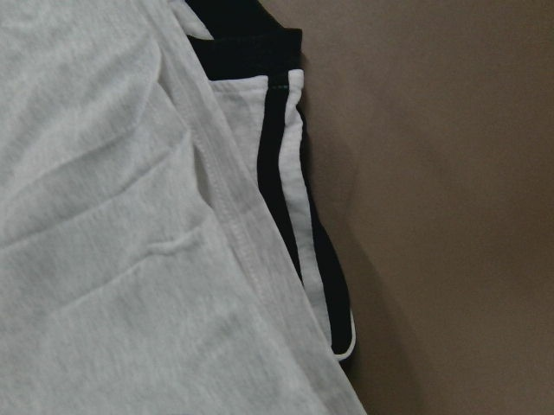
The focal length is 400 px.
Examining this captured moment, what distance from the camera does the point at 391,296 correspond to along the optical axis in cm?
19.2

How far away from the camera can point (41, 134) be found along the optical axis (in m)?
0.219

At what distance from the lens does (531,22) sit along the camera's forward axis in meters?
0.184

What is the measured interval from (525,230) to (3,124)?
0.277m

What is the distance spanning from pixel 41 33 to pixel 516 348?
292 millimetres

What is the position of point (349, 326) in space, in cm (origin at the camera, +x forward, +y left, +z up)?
(19.2, -3.4, -5.8)

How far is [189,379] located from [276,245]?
77 mm

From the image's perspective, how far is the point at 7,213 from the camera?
0.219 meters

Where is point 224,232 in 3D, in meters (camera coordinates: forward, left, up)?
(0.199, 0.027, -0.013)

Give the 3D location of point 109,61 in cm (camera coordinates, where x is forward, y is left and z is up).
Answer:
(21.6, 9.1, 7.8)

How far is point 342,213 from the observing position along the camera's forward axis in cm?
19.7

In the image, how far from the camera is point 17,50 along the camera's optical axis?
0.736ft

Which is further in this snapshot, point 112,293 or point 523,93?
point 112,293

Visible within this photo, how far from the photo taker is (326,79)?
0.200 m

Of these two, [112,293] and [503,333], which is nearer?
[503,333]

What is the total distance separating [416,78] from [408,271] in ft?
0.306

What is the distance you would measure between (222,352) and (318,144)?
111 millimetres

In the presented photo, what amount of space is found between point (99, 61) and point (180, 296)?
0.133 meters

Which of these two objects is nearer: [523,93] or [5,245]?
[523,93]

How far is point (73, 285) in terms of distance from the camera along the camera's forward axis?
0.212 m

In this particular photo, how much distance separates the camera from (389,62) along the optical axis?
7.69 inches
